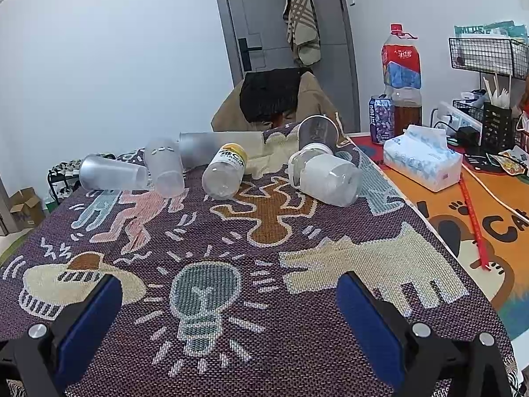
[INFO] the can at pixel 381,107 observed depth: 51.6 centimeters
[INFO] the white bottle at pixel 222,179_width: 5.8 centimeters
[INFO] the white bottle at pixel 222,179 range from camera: 43.3 centimeters
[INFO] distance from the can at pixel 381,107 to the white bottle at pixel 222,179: 40.2 centimeters
